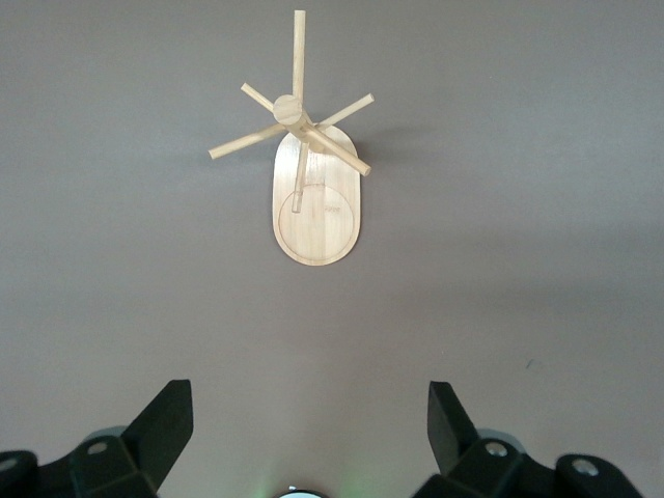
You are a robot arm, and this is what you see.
Checking: how far is pixel 478,187 from pixel 23,384? Use mm. -> 850
What depth would a depth sensor at the camera report for pixel 625,39? Use mm. -> 581
what depth is pixel 197,245 at
Use mm. -> 656
Does the gap between the lens and pixel 328,175 exceed 400 millimetres? Reply YES or NO. -> YES.
In this picture, how far from the camera is pixel 478,187? Use mm. -> 624
